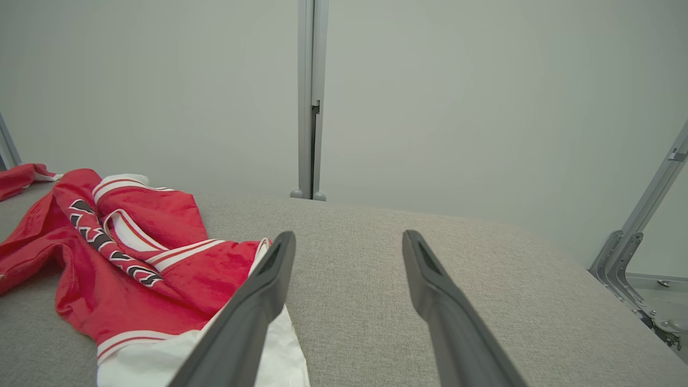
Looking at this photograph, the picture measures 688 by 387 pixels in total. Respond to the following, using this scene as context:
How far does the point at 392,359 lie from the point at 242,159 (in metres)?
0.734

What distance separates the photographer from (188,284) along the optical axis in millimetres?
221

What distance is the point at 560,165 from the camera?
2.377ft

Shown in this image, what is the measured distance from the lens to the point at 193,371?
5.3 cm

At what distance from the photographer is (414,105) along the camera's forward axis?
0.690m

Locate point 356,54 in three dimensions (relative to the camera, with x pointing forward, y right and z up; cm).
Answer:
(64.9, 3.0, 40.2)

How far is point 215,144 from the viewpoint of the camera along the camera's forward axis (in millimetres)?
777

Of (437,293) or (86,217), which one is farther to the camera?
(86,217)

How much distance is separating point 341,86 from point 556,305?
0.640 m

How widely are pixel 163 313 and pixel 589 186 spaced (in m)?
1.026

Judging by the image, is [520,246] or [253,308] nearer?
[253,308]

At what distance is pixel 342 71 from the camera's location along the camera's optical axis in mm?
669

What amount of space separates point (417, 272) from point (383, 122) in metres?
0.695

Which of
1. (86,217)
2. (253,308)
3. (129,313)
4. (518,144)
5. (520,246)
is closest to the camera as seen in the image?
(253,308)

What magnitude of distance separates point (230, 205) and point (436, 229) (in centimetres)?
33.1

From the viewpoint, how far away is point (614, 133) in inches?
26.48

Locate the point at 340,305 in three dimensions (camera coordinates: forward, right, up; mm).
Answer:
(251, -3, -85)

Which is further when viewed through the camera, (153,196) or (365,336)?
(153,196)

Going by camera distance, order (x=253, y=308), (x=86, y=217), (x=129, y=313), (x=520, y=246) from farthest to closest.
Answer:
(x=520, y=246) → (x=86, y=217) → (x=129, y=313) → (x=253, y=308)

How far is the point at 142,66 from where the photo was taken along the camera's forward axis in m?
0.692

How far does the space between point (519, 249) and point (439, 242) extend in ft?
0.420

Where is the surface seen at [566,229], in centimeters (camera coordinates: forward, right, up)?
(80.9, 69.9, -4.1)

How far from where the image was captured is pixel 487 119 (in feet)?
2.263
